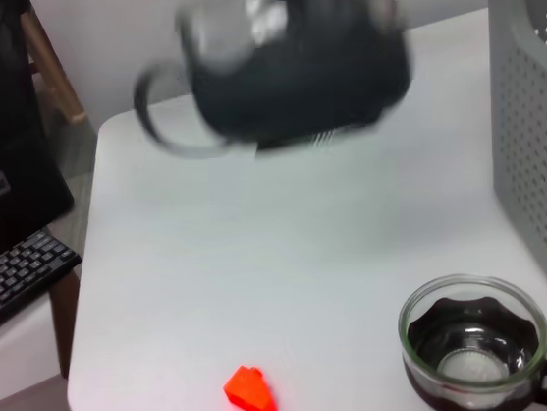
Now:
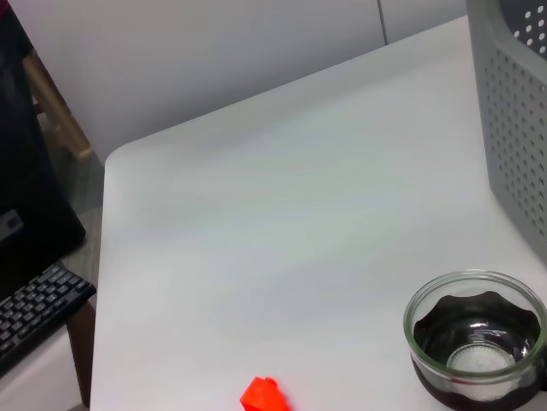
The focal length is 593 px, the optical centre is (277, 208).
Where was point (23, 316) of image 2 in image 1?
[4, 280]
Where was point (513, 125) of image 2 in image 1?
[526, 128]
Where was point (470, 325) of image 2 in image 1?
[466, 330]
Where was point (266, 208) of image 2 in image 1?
[262, 192]
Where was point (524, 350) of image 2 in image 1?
[520, 360]
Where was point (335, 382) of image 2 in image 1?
[322, 378]
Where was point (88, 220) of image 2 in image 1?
[78, 186]
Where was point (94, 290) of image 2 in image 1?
[80, 260]
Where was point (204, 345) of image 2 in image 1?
[190, 329]
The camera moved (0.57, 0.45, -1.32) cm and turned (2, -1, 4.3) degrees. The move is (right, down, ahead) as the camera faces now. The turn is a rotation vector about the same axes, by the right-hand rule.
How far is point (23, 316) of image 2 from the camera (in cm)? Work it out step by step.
In image 1: (4, 280)
Lens distortion: small
Without the rotation = (4, 280) rotated by (-2, 1, -4.3) degrees = (22, 320)
Disparity in y = 320 - 316 = 4 px, too small to triangulate
Depth by eye ~ 80.4 cm
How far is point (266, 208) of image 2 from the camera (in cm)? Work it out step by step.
In image 1: (262, 192)
Lens distortion: small
Without the rotation = (262, 192) rotated by (-2, 1, -4.3) degrees = (272, 213)
Disparity in x = 272 - 266 = 6 px, too small to triangulate
Depth by eye ~ 52.8 cm
